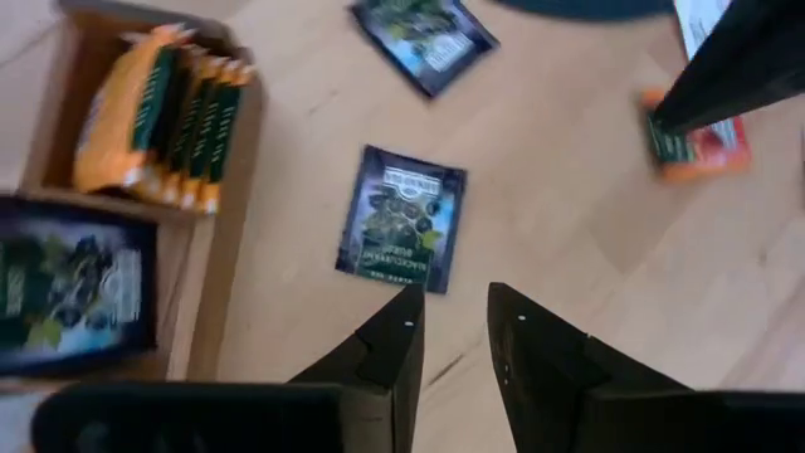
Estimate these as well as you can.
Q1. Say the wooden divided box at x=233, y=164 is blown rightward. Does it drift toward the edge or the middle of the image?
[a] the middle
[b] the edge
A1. a

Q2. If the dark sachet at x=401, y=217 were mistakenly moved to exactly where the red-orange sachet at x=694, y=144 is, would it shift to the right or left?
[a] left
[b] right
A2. b

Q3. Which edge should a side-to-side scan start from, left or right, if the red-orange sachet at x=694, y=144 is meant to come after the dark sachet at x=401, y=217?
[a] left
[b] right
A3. a

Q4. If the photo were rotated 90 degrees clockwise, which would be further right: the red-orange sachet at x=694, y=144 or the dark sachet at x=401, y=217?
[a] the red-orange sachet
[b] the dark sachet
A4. a

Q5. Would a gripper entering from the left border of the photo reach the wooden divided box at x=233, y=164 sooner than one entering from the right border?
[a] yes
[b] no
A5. a

